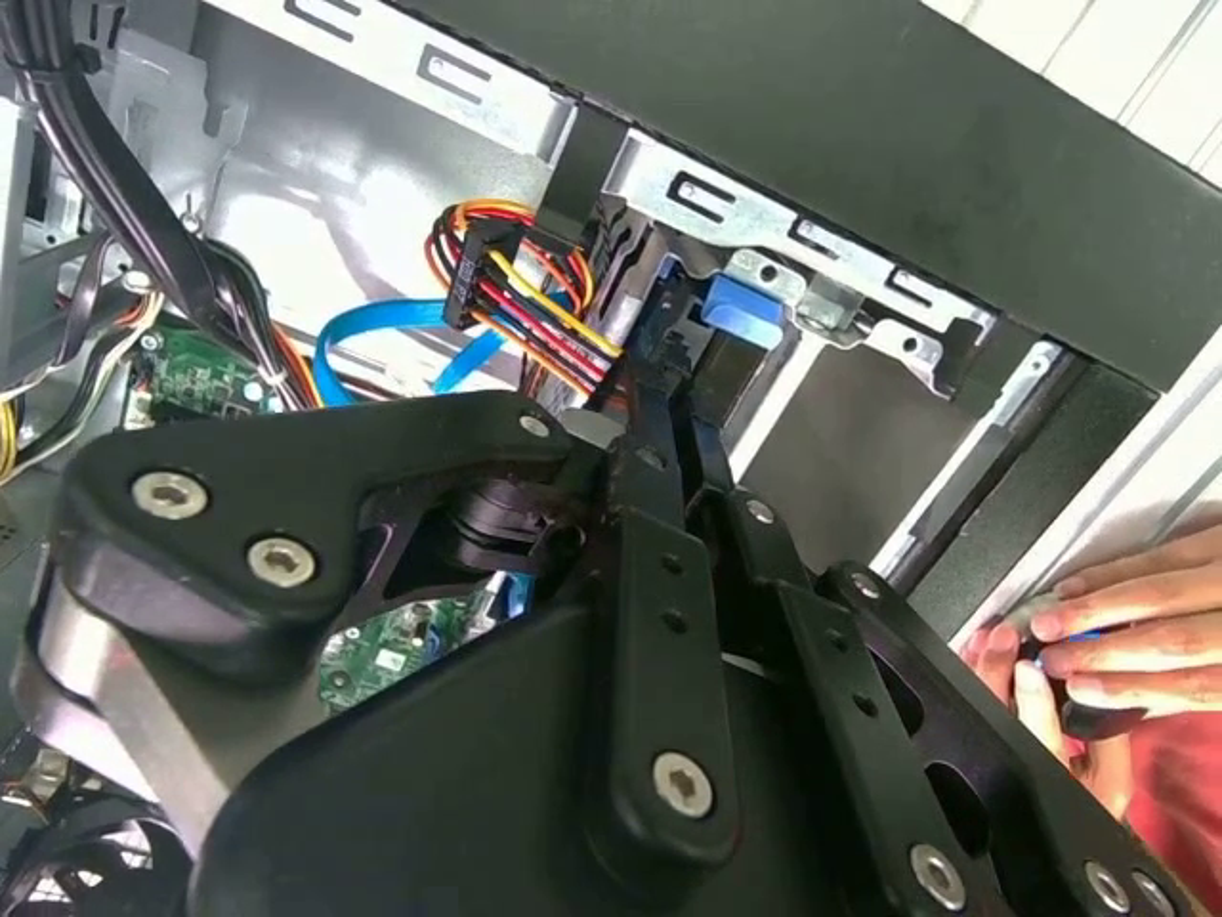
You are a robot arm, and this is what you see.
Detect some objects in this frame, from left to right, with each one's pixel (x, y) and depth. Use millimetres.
- green circuit board: [178, 375], 308 mm
- black cable bundle: [220, 293], 229 mm
- green circuit board: [361, 661], 384 mm
- multicolored power cable: [550, 327], 161 mm
- blue plastic latch: [732, 306], 154 mm

